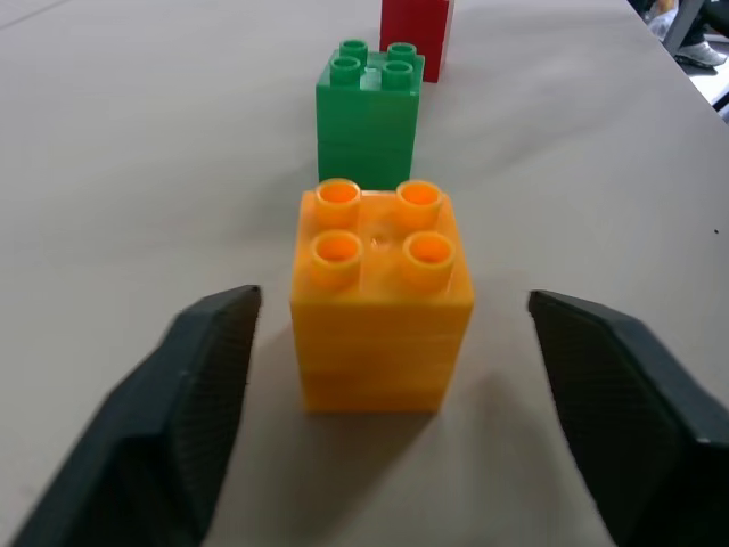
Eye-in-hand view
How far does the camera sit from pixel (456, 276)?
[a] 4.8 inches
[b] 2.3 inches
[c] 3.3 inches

c

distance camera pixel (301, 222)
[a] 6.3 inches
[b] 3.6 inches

b

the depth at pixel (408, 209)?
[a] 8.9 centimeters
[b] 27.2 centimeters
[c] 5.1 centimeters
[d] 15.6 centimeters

a

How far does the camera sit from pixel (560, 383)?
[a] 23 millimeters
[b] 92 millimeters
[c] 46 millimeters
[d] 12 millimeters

b

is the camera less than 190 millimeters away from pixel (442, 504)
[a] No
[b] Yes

b

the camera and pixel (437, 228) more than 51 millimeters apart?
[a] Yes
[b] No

a

